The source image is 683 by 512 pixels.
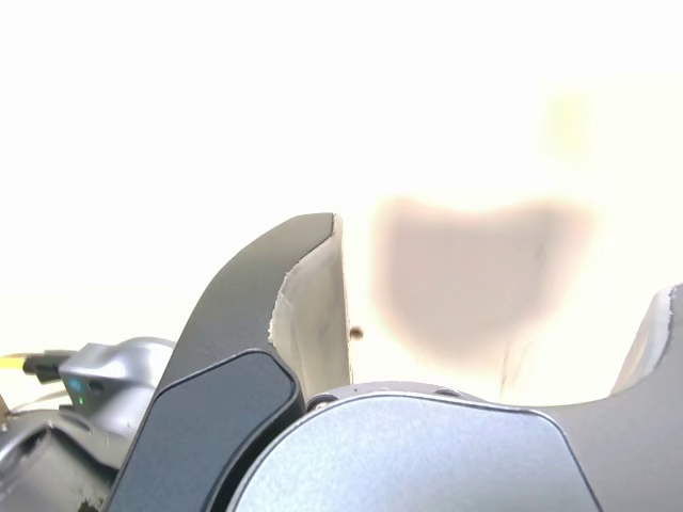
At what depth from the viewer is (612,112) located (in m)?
0.175

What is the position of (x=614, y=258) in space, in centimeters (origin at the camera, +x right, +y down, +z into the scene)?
(13.6, 0.1, 20.4)

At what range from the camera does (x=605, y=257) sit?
0.205m

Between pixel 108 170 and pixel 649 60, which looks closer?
pixel 649 60

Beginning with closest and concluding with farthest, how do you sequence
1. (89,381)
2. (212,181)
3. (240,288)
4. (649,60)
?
(240,288), (649,60), (212,181), (89,381)

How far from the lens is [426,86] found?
0.184m

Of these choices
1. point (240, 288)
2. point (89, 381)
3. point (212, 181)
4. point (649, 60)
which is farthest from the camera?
point (89, 381)

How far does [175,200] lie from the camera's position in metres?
0.232

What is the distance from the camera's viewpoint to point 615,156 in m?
0.183

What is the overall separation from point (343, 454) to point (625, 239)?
0.204 metres

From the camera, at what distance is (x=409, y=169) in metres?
0.202

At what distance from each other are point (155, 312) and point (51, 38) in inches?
6.33

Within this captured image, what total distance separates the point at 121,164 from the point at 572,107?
227 mm

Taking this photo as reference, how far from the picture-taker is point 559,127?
0.182 m

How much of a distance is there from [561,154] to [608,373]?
0.133 metres

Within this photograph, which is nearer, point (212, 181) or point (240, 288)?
point (240, 288)

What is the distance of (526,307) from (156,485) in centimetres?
21.1

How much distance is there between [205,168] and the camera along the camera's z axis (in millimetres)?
221

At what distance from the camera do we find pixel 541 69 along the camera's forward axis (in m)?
0.173

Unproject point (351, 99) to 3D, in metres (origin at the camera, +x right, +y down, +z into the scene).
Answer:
(0.006, -0.073, 0.192)

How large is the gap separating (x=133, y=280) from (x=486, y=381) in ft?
0.748

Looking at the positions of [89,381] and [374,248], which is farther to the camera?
[89,381]

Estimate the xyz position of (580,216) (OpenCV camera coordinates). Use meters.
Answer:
(0.116, -0.019, 0.198)
